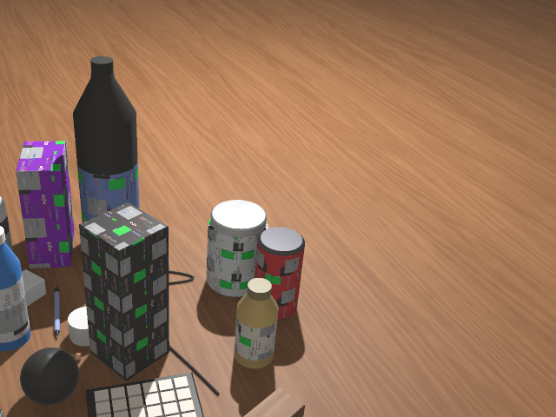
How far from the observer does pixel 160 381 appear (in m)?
0.824

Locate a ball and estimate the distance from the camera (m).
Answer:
(49, 376), 0.765 m

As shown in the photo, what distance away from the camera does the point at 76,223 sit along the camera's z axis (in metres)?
1.125

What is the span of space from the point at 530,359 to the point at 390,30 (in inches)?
59.11

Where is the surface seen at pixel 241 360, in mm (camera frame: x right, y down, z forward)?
(-47, 199, 878)

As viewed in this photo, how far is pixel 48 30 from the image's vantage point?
6.344 feet

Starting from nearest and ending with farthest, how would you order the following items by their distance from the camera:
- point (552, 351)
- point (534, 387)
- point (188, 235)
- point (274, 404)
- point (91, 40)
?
point (274, 404)
point (534, 387)
point (552, 351)
point (188, 235)
point (91, 40)

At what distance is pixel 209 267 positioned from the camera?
987 mm

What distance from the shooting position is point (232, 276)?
970 millimetres

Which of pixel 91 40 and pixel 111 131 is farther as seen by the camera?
pixel 91 40

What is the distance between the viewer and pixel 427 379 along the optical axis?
2.914ft

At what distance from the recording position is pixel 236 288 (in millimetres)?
982

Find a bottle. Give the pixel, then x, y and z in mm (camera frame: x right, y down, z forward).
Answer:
(105, 143), at (-241, -90, 937)

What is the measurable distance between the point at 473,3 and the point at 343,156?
151.8 centimetres

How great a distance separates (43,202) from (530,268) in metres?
0.783

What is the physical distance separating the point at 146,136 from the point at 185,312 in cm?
56.5

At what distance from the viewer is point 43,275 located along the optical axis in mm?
1003

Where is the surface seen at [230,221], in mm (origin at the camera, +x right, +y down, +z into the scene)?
(-67, 18, 946)

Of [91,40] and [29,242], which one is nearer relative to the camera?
[29,242]
